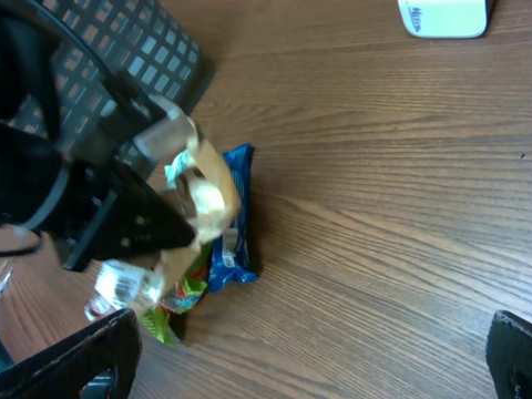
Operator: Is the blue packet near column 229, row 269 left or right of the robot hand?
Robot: left
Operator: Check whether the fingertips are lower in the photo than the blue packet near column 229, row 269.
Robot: yes
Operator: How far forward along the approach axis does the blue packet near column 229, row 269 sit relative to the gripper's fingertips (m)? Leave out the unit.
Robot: 0.267
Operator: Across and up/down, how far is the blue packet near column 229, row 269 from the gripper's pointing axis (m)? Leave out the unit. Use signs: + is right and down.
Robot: [-0.095, 0.174]
